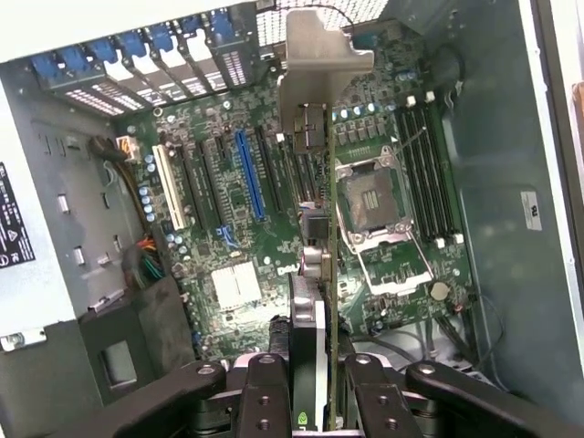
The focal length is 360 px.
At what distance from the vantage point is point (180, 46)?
25.4 centimetres

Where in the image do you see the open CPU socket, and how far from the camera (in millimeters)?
(376,195), 376 millimeters

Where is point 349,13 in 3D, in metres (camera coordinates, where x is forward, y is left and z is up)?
(0.297, -0.048, 0.175)

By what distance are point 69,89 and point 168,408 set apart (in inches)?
10.48

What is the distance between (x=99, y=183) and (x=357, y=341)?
296mm

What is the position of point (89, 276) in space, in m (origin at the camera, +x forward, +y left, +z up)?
(0.259, 0.146, -0.038)

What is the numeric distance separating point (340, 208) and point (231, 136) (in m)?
0.135

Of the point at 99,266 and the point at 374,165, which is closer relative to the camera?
the point at 99,266

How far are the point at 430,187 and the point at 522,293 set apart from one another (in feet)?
0.433

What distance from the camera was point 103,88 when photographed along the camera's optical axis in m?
0.278

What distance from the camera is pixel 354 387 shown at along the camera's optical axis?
0.091 m

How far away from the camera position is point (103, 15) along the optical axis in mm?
210

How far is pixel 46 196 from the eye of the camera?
23.4cm

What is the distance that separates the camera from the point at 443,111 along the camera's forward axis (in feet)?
1.202

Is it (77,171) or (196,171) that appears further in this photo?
(196,171)

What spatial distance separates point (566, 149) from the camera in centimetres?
23.0

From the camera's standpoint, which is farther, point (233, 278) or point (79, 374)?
point (233, 278)

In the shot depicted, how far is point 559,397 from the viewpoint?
28.5cm
